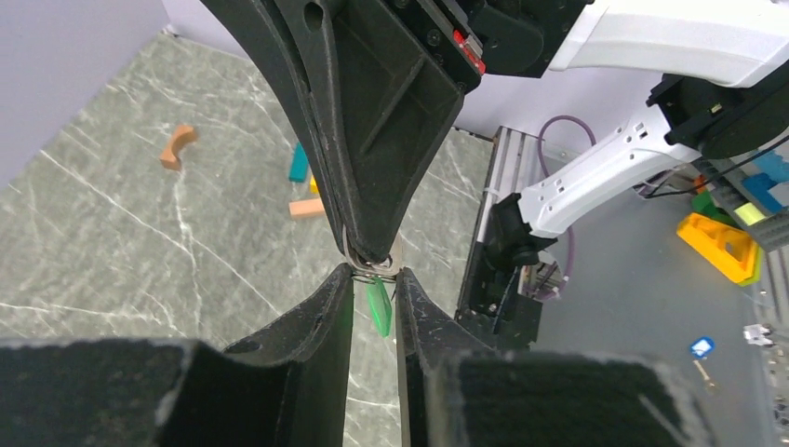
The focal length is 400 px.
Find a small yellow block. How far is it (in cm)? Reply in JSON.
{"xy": [749, 213], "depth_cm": 64.9}
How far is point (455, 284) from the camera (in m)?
0.63
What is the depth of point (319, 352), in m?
0.07
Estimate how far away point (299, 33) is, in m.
0.13
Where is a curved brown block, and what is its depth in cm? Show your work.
Position in the image: (184, 135)
Endpoints: (167, 168), (190, 125)
Size in pixels = √((190 - 167)² + (168 - 125)²) = 49 px
True size ≈ 8.3 cm
Depth = focal length × true size / size in pixels = 400 × 8.3 / 49 = 67.8 cm
